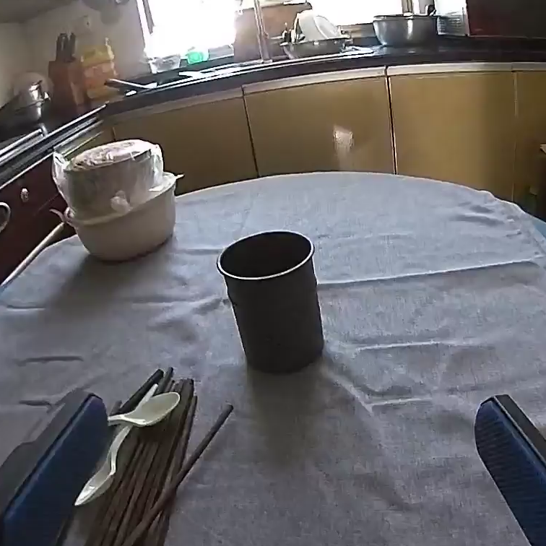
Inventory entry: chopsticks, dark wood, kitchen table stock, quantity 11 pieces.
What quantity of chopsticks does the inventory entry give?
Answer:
11 pieces
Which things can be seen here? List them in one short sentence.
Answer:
There is a dark cup, chopsticks, two spoons, a white bowl with a wrapped container on it, a grey tablecloth, kitchen cabinets, a metal bowl and a knife block.
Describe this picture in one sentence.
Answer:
A dark cylindrical cup stands on a round table with a grey cloth in a kitchen, with dark chopsticks and two pale spoons lying in front of it and a white bowl behind.
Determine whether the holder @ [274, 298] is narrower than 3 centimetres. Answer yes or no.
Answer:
no
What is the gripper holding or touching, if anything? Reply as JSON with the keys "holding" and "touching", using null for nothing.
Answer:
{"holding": null, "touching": null}
